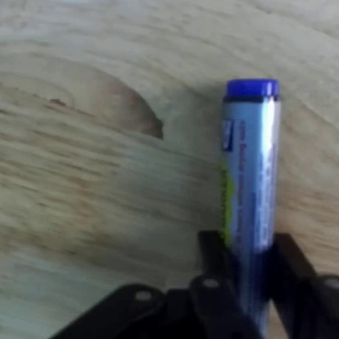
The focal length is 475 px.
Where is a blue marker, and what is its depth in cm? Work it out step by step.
Position in the image: (253, 169)
Opposite edges: (224, 204), (273, 206)
Size in pixels = √((273 − 224)² + (206 − 204)²) = 49 px
Physical size ≈ 1.6 cm
Distance from the camera = focal length × physical size ÷ size in pixels = 475 × 1.6 ÷ 49 = 15.5 cm
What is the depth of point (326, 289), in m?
0.125
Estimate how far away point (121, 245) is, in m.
0.174
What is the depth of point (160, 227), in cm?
17.3
